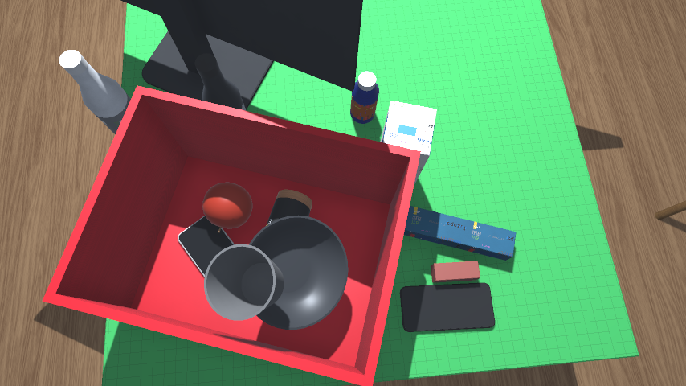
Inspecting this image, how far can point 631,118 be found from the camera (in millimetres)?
1756

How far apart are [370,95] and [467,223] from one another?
0.271 m

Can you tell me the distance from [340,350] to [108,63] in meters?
1.561

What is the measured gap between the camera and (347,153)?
652 millimetres

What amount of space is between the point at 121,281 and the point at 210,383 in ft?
0.687

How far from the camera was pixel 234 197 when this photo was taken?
2.408 ft

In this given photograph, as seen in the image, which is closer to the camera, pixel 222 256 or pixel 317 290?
pixel 222 256

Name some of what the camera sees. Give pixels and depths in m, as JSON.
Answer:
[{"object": "bottle", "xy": [365, 98], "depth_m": 0.787}, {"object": "block", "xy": [455, 272], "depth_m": 0.757}, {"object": "monitor", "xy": [254, 26], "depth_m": 0.703}, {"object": "phone", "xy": [447, 307], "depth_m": 0.759}]

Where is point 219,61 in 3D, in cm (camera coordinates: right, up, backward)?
(-24.0, 25.5, -89.2)

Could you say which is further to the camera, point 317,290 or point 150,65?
point 150,65

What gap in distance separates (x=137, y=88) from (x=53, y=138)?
129.1cm

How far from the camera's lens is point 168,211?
0.802 metres

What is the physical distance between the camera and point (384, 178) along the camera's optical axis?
0.708 meters

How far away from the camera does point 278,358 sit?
1.733 ft

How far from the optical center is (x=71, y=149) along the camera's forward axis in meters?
1.654

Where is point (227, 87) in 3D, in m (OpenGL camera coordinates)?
(-0.174, 0.159, -0.692)

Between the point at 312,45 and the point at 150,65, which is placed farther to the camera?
the point at 150,65

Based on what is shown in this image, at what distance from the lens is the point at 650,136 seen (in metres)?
1.734
